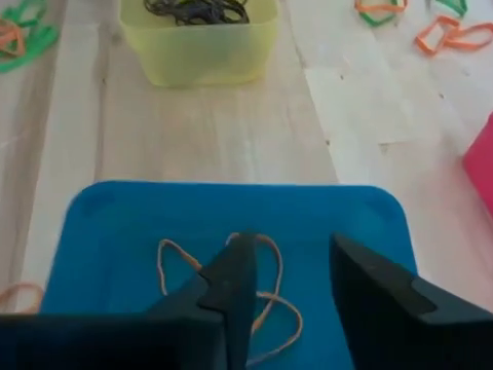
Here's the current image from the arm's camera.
Distance from the claw tips to the yellow basket seen at 212,54 is estimated at 8.6 inches.
Along the gripper's pointing direction, the blue basket seen at 124,215 lies ahead of the fingertips by 3.5 inches.
Centering the tool tip on the blue basket seen at 124,215 calls for a sideways translation of 3.8 inches left.
